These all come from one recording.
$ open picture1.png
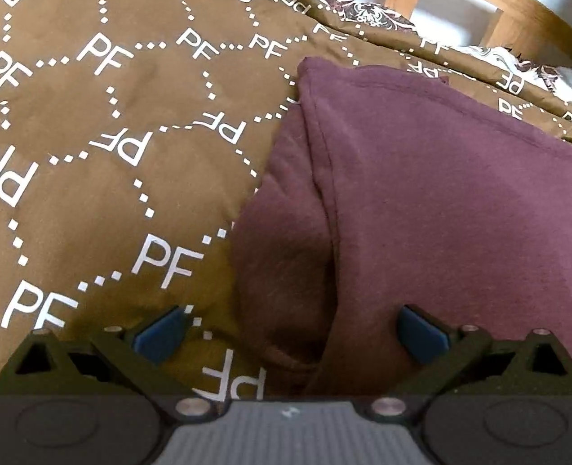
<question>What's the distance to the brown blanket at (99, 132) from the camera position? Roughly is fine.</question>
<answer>6 inches</answer>
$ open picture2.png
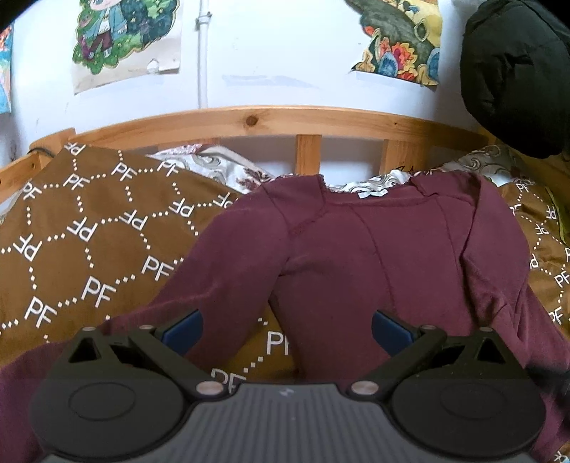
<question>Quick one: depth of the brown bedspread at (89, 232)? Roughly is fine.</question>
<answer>9 inches</answer>
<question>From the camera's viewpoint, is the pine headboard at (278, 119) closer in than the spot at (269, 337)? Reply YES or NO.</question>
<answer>NO</answer>
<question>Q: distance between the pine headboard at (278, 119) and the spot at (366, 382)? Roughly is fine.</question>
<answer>18 inches</answer>
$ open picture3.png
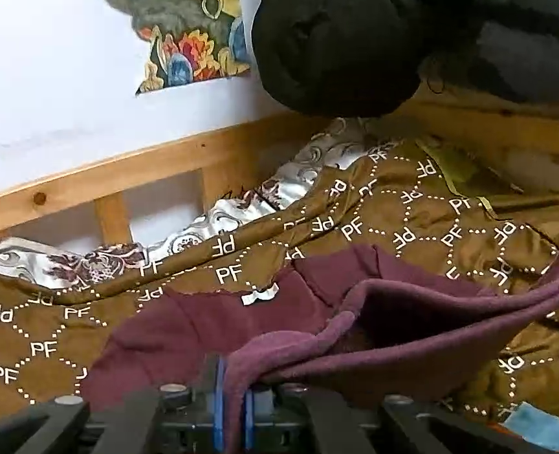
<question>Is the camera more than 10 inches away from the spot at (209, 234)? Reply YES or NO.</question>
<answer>YES</answer>
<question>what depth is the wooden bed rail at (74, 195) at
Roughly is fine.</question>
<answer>27 inches</answer>
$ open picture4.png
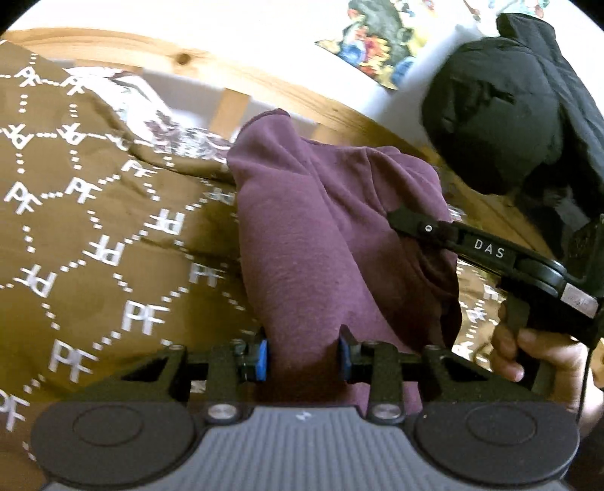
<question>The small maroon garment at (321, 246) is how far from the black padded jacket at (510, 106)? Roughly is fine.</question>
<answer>15 inches</answer>
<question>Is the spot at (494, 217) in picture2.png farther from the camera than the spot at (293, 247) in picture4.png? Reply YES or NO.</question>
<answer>YES</answer>
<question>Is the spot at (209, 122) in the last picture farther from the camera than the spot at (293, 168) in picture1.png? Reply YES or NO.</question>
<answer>YES</answer>
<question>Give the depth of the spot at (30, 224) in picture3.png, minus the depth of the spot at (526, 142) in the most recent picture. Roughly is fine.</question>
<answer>15 inches</answer>
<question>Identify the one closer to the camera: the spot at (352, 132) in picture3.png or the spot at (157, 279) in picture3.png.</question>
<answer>the spot at (157, 279) in picture3.png</answer>
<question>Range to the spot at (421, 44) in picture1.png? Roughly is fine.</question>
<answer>11 inches</answer>
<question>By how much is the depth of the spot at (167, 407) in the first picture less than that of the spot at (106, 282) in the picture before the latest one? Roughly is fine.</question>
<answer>21 inches</answer>
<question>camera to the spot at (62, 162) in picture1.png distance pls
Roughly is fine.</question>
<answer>6 inches</answer>
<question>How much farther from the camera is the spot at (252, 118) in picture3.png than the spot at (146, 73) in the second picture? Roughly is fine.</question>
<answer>21 inches</answer>
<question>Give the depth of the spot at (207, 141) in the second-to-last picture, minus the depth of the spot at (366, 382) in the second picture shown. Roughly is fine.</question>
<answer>29 inches</answer>
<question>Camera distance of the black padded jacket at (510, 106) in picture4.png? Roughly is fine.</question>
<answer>11 inches</answer>
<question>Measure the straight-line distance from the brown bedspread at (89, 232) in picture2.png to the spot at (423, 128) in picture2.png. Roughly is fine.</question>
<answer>24 inches</answer>
